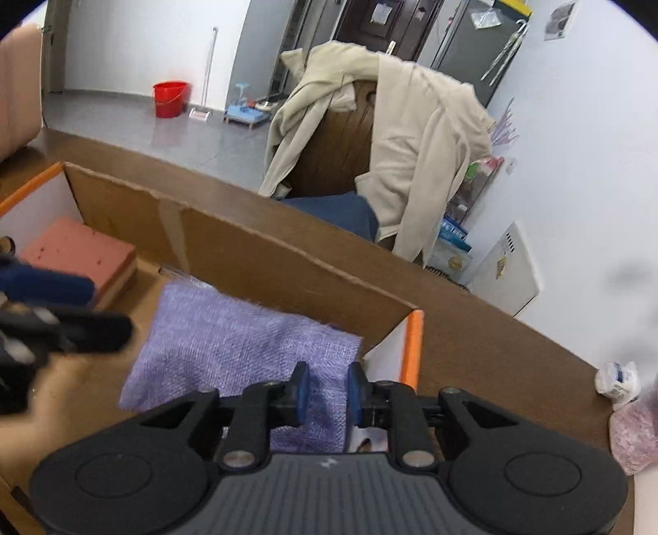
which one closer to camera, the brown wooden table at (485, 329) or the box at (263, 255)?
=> The box.
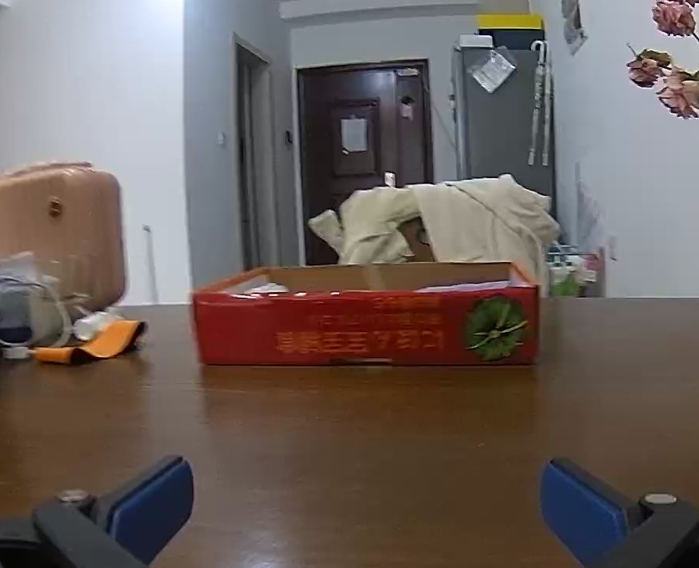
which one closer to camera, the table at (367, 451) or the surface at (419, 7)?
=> The table at (367, 451).
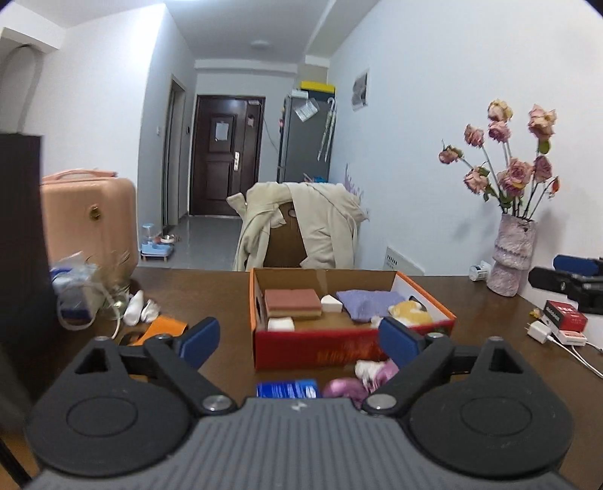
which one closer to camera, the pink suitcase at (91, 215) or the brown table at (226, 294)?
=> The pink suitcase.
